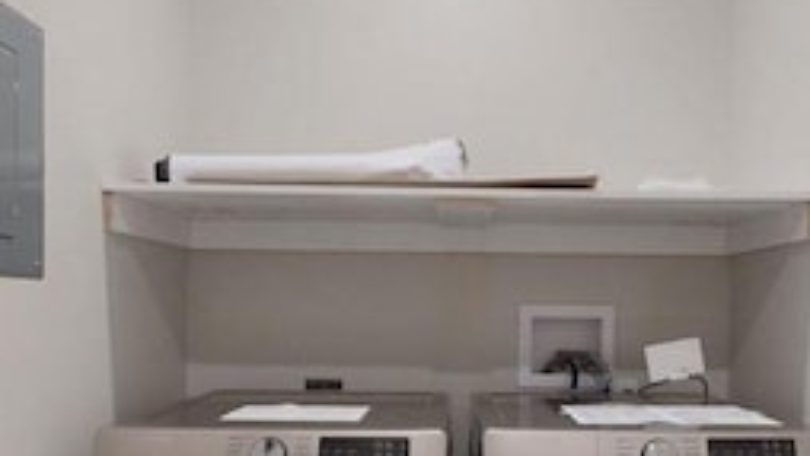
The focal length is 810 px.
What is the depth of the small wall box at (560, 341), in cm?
206.4
